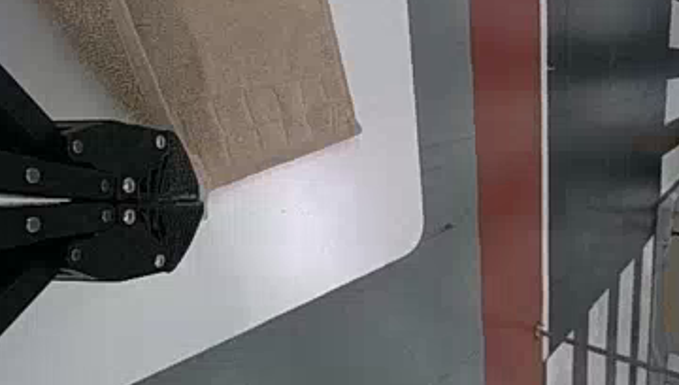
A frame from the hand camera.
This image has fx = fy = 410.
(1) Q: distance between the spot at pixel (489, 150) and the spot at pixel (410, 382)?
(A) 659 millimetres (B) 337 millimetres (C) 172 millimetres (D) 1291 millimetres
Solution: (D) 1291 millimetres
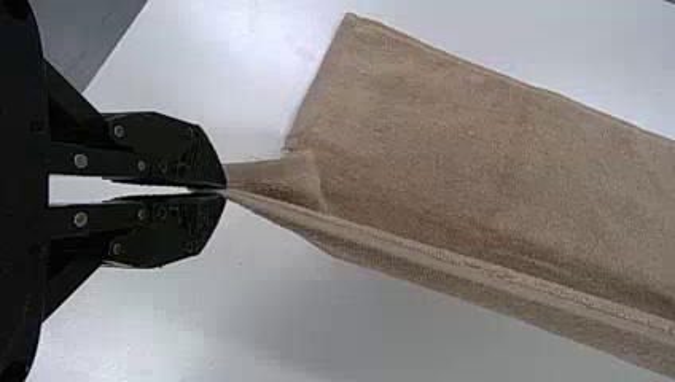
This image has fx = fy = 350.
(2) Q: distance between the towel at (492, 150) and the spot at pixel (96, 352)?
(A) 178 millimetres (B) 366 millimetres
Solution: (B) 366 millimetres
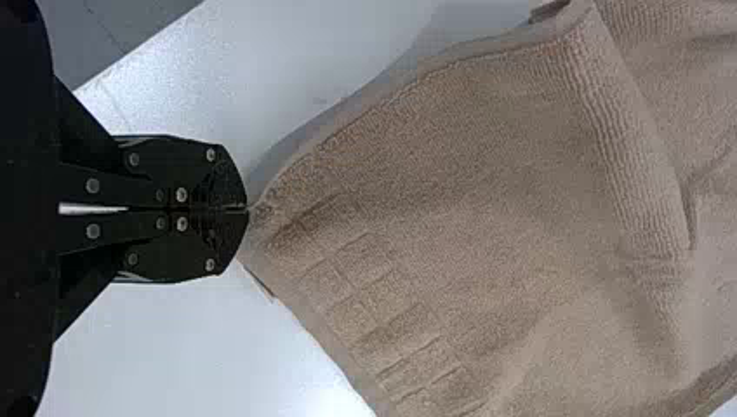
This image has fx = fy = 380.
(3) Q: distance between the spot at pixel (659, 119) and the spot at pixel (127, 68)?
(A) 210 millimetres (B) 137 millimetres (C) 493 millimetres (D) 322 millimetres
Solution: (D) 322 millimetres
